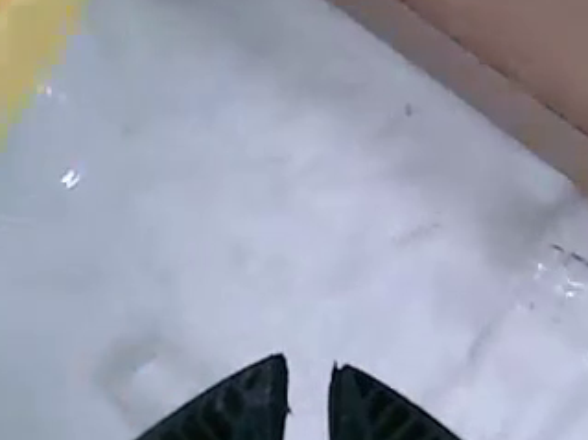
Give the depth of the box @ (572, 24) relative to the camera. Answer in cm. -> Approx. 25.5 cm
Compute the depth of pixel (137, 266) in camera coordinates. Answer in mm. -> Approx. 255 mm
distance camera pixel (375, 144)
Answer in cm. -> Approx. 25.4 cm
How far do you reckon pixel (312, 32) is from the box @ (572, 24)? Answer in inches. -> Approx. 3.1 in
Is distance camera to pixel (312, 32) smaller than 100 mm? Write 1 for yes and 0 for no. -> 0
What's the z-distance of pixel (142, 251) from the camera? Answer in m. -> Approx. 0.255 m
